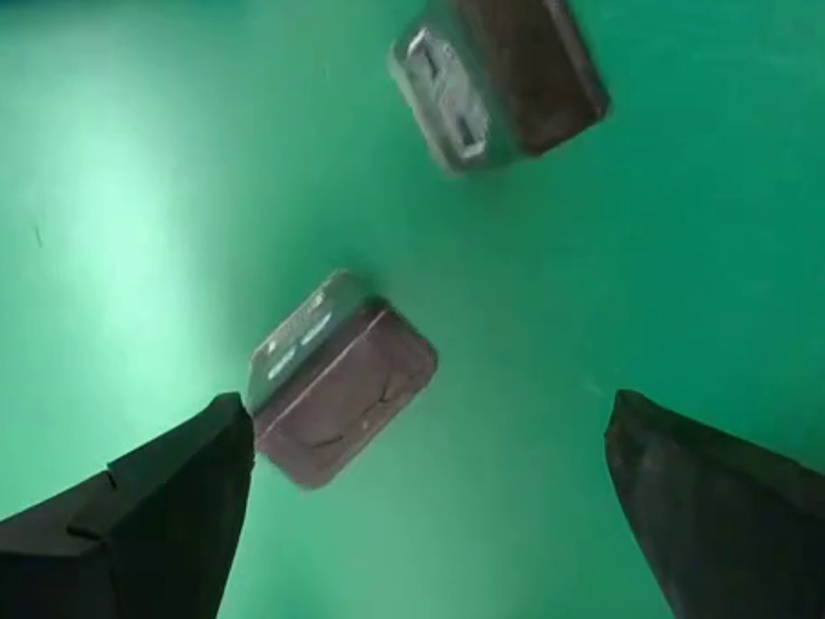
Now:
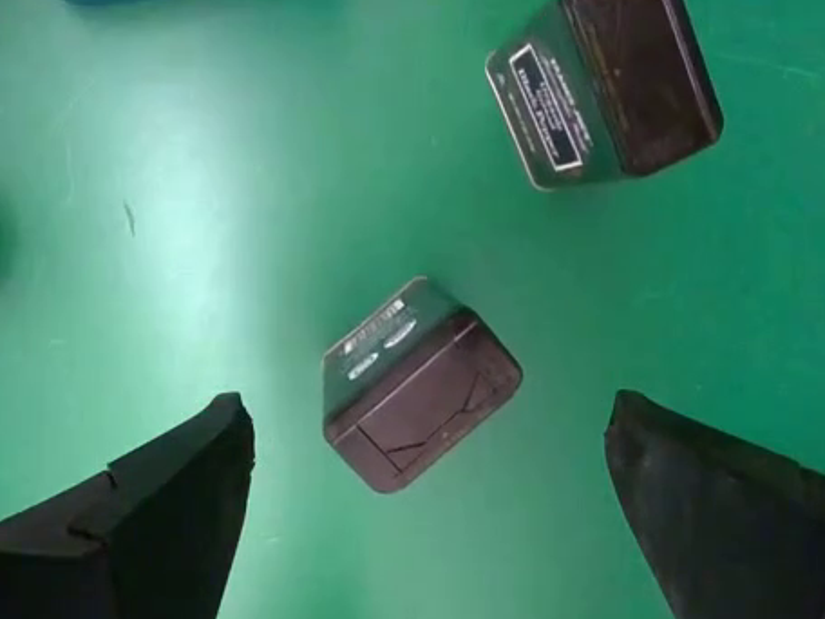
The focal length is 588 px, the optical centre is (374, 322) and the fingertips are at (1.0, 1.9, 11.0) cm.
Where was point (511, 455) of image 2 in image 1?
[435, 440]
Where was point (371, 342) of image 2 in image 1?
[291, 340]
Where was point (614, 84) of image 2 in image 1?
[504, 68]
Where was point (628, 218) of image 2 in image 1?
[540, 196]
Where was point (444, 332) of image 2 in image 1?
[357, 323]
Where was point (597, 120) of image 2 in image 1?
[494, 103]
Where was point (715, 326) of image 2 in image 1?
[626, 297]
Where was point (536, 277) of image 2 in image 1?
[454, 261]
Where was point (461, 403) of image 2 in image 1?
[379, 392]
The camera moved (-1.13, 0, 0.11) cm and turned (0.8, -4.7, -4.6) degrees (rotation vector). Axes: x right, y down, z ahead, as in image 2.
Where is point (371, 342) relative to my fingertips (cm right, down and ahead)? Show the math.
In image 1: (291, 340)
Lens distortion: small
Corrected for the turn = (291, 340) rotated by (-0.8, 4.7, 4.6) degrees = (338, 343)
Parallax in x = 338 - 371 = -33 px
Pixels from centre = 338 - 374 = -36 px
Depth = (focal length × move right - pixels from centre × move ahead) / parallax = (588 × (-1.13) - (-36) × 0.11) / (-33) = (-664.44 - (-3.96)) / (-33) = -660.48 / (-33) = 20.0 cm
Right of the camera = (x - centre x) × depth / focal length = (371 - 374) × 20.0 / 588 = -0.1 cm
Down from the camera = (y - centre y) × depth / focal length = (342 - 322) × 20.0 / 588 = 0.7 cm
Offset = (right, down, depth) - fingertips = (-0.1, 0.7, 20.0) - (1.0, 1.9, 11.0) = (-1.1, -1.2, 9.0) cm
If I closed now, would that point be between the fingertips? no
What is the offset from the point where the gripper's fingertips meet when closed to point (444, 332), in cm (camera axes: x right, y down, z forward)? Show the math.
In image 1: (357, 323)
Lens distortion: small
Corrected for the turn = (357, 323) rotated by (-0.8, 4.7, 4.6) degrees = (405, 332)
Parallax in x = 405 - 444 = -39 px
Pixels from centre = 405 - 374 = 31 px
Depth = (focal length × move right - pixels from centre × move ahead) / parallax = (588 × (-1.13) - 31 × 0.11) / (-39) = (-664.44 - 3.41) / (-39) = -667.85 / (-39) = 17.1 cm
Right of the camera = (x - centre x) × depth / focal length = (444 - 374) × 17.1 / 588 = 2.0 cm
Down from the camera = (y - centre y) × depth / focal length = (332 - 322) × 17.1 / 588 = 0.3 cm
Offset = (right, down, depth) - fingertips = (2.0, 0.3, 17.1) - (1.0, 1.9, 11.0) = (1.0, -1.6, 6.1) cm
If I closed now, would that point be between the fingertips? no
